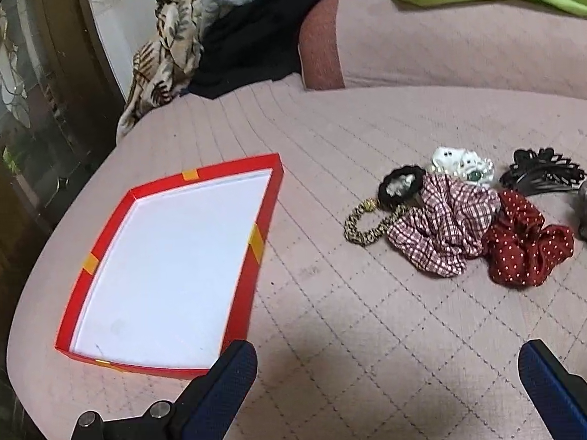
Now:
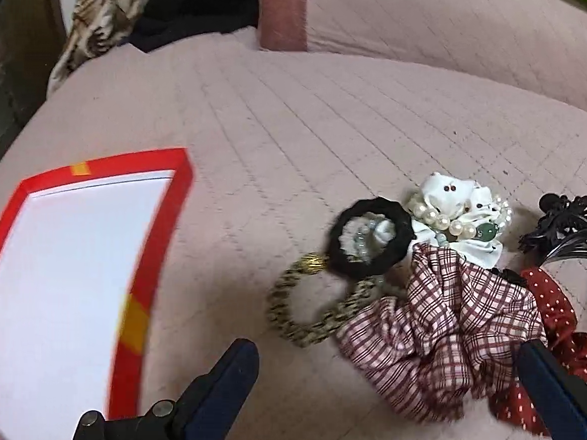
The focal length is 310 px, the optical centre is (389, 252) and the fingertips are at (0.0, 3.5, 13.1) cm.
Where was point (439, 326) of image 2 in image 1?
[439, 210]
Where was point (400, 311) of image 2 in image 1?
[419, 209]
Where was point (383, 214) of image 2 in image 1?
[409, 174]
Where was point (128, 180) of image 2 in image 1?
[234, 179]
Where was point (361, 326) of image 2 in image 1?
[400, 225]
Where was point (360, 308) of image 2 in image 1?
[399, 217]
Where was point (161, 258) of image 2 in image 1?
[269, 217]
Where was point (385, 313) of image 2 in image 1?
[411, 212]
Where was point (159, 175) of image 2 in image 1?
[259, 173]
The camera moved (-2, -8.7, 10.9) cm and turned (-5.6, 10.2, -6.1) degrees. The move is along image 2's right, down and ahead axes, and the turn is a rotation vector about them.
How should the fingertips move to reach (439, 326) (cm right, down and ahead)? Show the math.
Match in image 1: (439, 210)
Lens distortion: small
Corrected for the turn = (439, 210) rotated by (5.6, -10.2, 6.1) degrees = (390, 182)
Disparity in y = 182 − 326 = -144 px
Pixels from centre = 182 − 252 = -70 px
Depth = (focal length × move down − pixels from centre × move ahead) ÷ disparity = (310 × (-8.7) − (-70) × 10.9) ÷ (-144) = (-2697 − (-763)) ÷ (-144) = -1934 ÷ (-144) = 13.4 cm
Right of the camera = (x − centre x) × depth ÷ focal length = (439 − 389) × 13.4 ÷ 310 = 2.2 cm
Down from the camera = (y − centre y) × depth ÷ focal length = (326 − 252) × 13.4 ÷ 310 = 3.2 cm
From the fingertips = (right, down, depth) − fingertips = (2.2, 3.2, 13.4) − (0.0, 3.5, 13.1) = (2.2, -0.3, 0.3) cm
Between the fingers? maybe
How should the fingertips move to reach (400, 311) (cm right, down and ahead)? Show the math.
Match in image 1: (419, 209)
Lens distortion: small
Corrected for the turn = (419, 209) rotated by (5.6, -10.2, 6.1) degrees = (370, 178)
Disparity in y = 178 − 311 = -133 px
Pixels from centre = 178 − 252 = -74 px
Depth = (focal length × move down − pixels from centre × move ahead) ÷ disparity = (310 × (-8.7) − (-74) × 10.9) ÷ (-133) = (-2697 − (-806.6)) ÷ (-133) = -1890.4 ÷ (-133) = 14.2 cm
Right of the camera = (x − centre x) × depth ÷ focal length = (400 − 389) × 14.2 ÷ 310 = 0.5 cm
Down from the camera = (y − centre y) × depth ÷ focal length = (311 − 252) × 14.2 ÷ 310 = 2.7 cm
From the fingertips = (right, down, depth) − fingertips = (0.5, 2.7, 14.2) − (0.0, 3.5, 13.1) = (0.5, -0.8, 1.1) cm
Between the fingers? maybe
